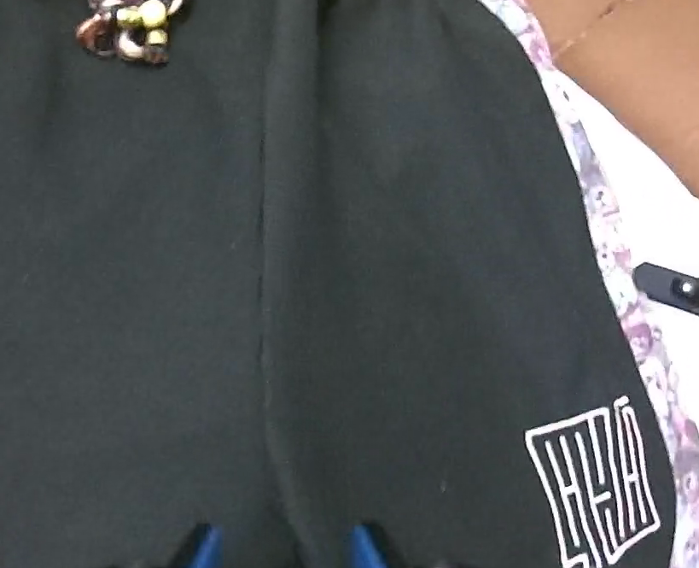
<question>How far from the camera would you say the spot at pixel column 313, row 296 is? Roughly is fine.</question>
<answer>22 cm</answer>
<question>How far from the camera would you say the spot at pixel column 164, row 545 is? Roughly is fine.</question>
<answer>17 cm</answer>
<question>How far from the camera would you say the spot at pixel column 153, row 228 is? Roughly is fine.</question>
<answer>20 cm</answer>
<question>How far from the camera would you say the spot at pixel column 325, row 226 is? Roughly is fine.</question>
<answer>23 cm</answer>
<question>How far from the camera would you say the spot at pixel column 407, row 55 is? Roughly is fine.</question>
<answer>30 cm</answer>
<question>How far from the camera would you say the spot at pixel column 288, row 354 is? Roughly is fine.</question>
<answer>21 cm</answer>
